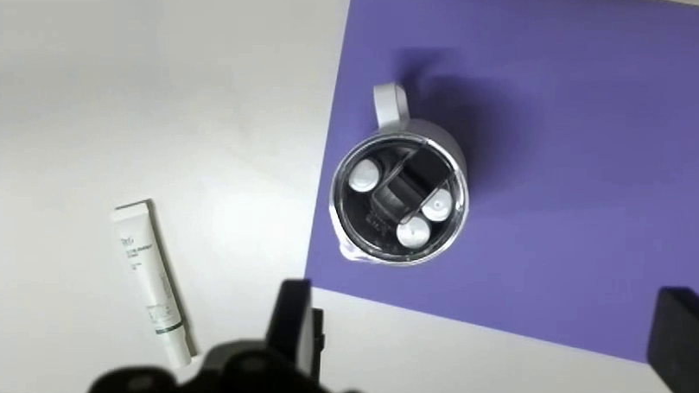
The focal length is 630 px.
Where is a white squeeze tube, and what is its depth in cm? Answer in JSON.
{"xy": [147, 273], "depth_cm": 52.1}
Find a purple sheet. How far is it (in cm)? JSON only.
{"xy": [631, 153], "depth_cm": 45.9}
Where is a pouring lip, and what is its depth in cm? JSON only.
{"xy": [351, 250], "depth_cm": 40.7}
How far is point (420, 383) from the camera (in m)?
0.531
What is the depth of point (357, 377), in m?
0.539
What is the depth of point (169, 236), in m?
0.527
